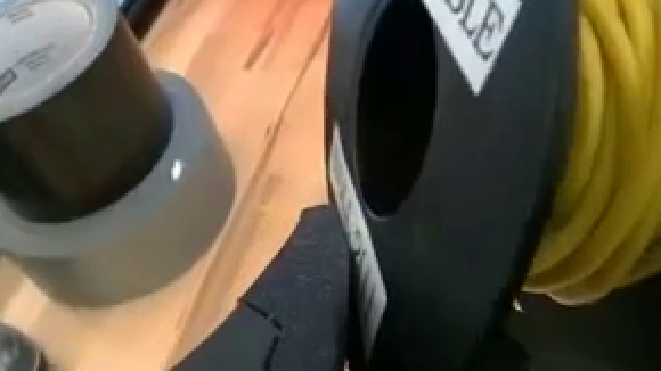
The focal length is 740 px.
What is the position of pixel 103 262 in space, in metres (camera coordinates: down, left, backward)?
(0.039, 0.115, -0.368)

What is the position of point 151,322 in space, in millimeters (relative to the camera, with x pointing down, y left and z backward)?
(70, 93, -380)

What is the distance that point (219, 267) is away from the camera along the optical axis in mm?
393

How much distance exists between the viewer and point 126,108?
14.00 inches

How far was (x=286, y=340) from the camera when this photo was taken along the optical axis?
67 millimetres

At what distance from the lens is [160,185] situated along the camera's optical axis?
1.218 ft

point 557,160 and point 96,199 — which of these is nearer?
point 557,160

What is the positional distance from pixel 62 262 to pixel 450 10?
331 millimetres

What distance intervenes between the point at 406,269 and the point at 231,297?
31.1 cm

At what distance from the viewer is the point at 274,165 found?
1.415ft

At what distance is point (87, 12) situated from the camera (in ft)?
1.16

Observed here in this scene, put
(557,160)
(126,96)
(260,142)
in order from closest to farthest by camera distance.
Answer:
1. (557,160)
2. (126,96)
3. (260,142)

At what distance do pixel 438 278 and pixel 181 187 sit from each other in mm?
315

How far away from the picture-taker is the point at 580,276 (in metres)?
0.09

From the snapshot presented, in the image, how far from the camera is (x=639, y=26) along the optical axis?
86 millimetres

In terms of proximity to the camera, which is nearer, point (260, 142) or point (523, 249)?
point (523, 249)

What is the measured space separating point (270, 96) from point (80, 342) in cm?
18.8

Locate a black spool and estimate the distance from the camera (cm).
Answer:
(488, 96), 6.6 cm
